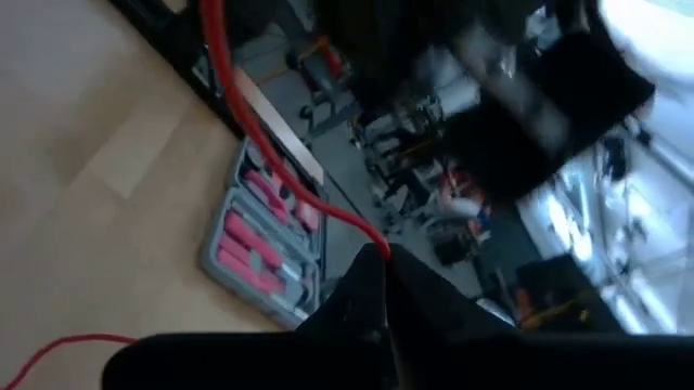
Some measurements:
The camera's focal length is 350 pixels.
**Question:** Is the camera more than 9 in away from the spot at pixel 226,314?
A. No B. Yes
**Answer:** B

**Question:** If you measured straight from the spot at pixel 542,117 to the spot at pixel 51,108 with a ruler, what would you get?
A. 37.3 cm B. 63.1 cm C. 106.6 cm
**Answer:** A

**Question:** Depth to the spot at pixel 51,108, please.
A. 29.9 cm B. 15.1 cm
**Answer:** A

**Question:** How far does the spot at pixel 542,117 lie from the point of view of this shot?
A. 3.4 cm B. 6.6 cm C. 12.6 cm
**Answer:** C

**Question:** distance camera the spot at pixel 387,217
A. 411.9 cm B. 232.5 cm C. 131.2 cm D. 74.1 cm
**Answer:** A

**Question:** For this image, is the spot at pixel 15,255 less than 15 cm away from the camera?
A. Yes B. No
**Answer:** B

